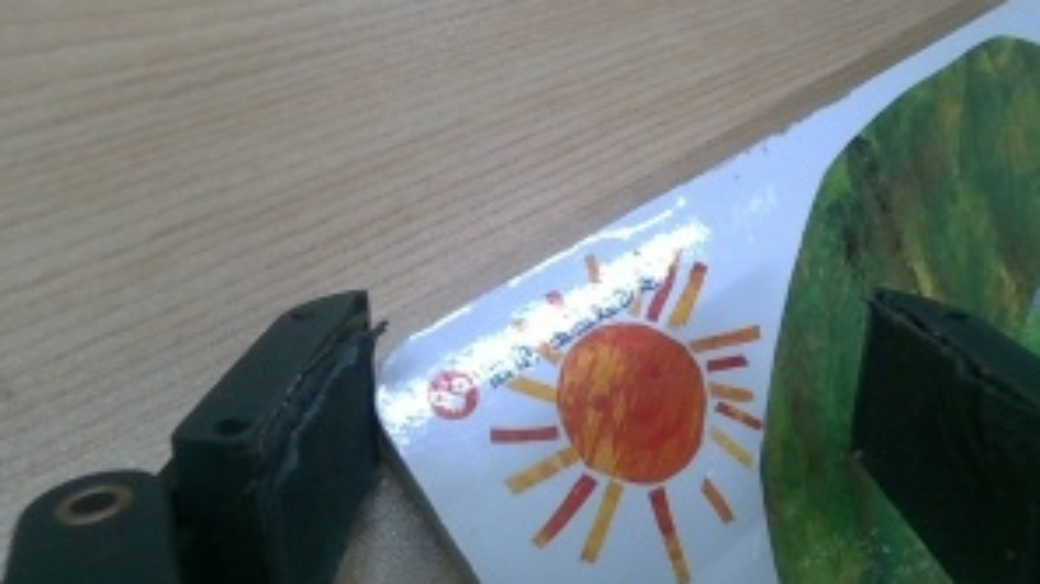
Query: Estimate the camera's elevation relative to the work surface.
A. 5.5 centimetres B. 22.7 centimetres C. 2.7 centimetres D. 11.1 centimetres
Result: D. 11.1 centimetres
